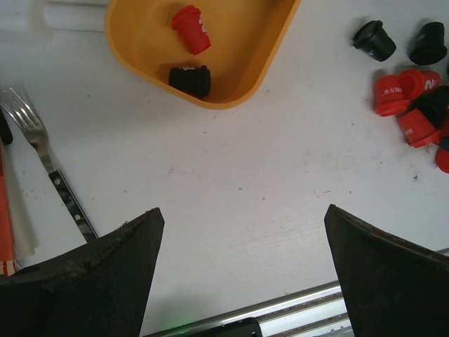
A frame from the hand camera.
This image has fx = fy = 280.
[request] Measure the straight-line distance from the black-lidded cup @ column 372, row 38 to the fork @ column 17, row 107. Report lengths in inches. Tell me briefly.
[reply] 16.5 in or so.
[request] How far is the black-lidded cup @ column 372, row 38 from where the picture was taken in inches? Tell me briefly.
[reply] Roughly 12.5 in.
